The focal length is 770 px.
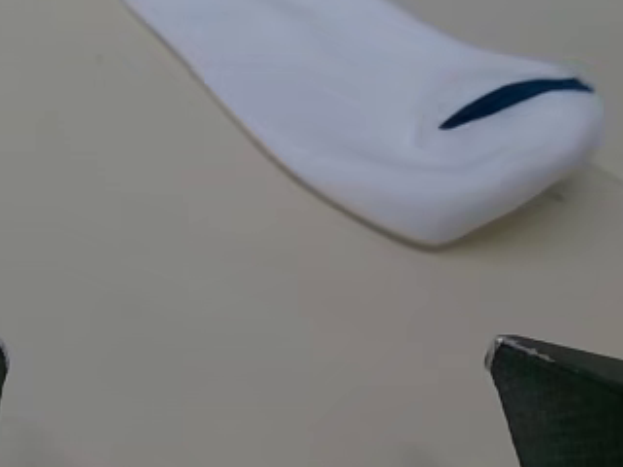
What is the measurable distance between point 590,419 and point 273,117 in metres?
0.158

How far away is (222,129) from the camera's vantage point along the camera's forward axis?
22.2 centimetres

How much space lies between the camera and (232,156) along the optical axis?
0.213m

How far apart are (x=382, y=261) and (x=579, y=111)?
0.061m

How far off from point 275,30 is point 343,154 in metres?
0.066

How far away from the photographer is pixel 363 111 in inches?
9.25

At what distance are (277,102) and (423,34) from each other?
5.7 cm

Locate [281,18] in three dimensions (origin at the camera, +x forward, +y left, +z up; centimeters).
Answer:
(26.6, 1.1, 7.3)

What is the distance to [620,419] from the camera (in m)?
0.079

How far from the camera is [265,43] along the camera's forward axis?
0.835 ft

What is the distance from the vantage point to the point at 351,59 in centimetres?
25.4

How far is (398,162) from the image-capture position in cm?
21.5

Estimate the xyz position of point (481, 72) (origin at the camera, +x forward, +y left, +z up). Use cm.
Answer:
(22.9, -4.7, 4.5)

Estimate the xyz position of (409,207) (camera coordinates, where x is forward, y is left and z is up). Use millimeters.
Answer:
(205, -25, 7)

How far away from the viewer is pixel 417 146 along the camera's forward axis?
0.723 feet

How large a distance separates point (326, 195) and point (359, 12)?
3.40 inches

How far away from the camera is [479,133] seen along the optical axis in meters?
0.211
